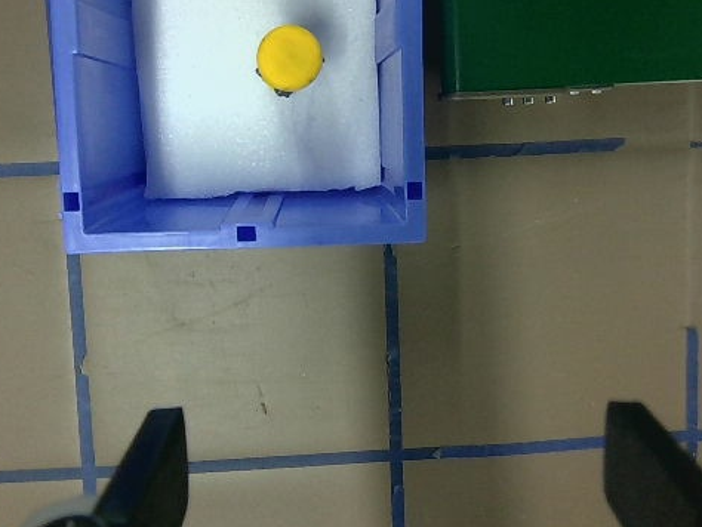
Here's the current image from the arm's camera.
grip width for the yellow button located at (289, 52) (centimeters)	4
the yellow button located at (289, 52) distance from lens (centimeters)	41
